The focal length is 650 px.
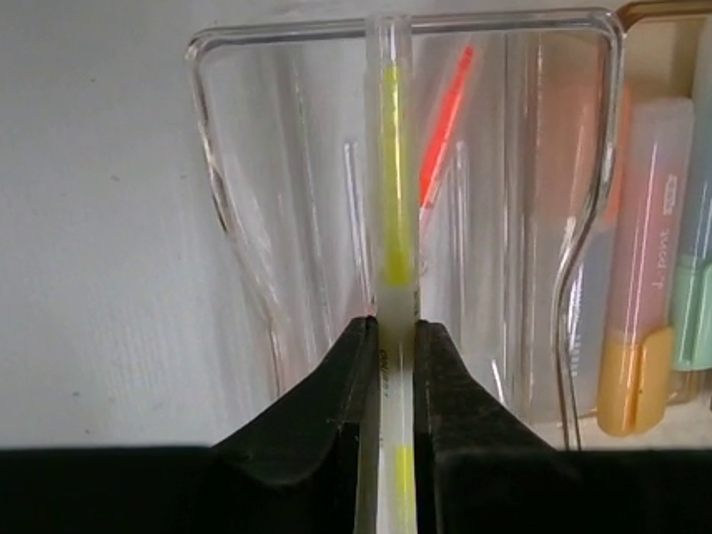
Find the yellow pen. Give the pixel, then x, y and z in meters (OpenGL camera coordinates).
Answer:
(388, 153), at (0.007, 0.023, -0.132)

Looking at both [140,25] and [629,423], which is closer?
[140,25]

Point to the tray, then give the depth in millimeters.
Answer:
[508, 22], 174 millimeters

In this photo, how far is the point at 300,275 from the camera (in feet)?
0.68

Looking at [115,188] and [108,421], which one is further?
[108,421]

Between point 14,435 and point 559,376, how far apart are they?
0.18m

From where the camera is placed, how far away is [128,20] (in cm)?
17.4

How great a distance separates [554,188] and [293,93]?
0.267ft

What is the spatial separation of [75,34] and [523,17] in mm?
118

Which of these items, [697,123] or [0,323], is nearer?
[697,123]

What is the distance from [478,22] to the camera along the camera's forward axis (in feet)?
0.57

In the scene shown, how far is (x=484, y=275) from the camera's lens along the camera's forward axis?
21.1 centimetres

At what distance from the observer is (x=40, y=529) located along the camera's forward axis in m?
0.03

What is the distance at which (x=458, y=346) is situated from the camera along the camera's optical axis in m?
0.22

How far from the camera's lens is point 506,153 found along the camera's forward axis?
0.19 meters

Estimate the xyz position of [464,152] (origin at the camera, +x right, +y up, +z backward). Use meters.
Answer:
(0.032, 0.034, -0.191)

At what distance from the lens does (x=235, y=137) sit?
18.8cm

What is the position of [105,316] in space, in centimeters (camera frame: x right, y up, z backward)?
(-7.7, -1.5, -21.0)

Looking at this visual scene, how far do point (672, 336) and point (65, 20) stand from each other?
20.1 centimetres
